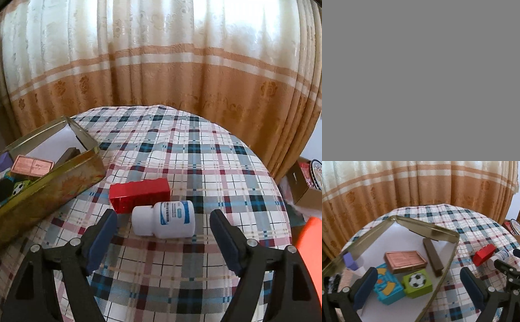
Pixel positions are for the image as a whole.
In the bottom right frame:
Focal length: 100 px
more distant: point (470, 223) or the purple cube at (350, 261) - point (470, 223)
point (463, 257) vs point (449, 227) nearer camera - point (463, 257)
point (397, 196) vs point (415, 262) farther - point (397, 196)
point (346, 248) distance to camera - 17.9cm
